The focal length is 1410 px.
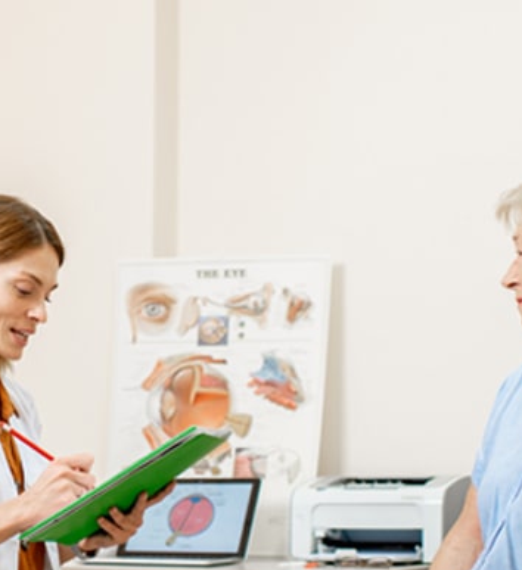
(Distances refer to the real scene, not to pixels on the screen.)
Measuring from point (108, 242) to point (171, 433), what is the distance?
567 mm

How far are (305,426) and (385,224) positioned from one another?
56 centimetres

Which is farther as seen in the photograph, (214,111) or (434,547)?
(214,111)

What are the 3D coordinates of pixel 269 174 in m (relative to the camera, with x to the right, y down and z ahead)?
(0.02, -0.30, 3.82)

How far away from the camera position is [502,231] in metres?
3.52

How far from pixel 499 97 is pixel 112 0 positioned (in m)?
1.12

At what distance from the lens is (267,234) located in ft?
12.5

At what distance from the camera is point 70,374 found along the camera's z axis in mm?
3860

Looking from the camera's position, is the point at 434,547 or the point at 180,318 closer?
the point at 434,547

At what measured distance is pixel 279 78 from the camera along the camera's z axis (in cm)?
383

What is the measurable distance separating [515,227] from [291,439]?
137 cm

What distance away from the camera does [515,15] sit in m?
3.55

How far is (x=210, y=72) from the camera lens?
12.9 feet

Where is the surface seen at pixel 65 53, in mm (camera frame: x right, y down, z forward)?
(-546, -647, 3973)

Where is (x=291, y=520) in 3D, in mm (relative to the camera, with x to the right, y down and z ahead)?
(70, 545, 3253)

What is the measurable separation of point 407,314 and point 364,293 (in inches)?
5.1

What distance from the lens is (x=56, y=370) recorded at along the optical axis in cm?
388

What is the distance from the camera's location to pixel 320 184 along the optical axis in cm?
374

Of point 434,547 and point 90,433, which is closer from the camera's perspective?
point 434,547

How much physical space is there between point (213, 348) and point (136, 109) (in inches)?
27.6

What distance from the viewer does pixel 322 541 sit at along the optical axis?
322 centimetres
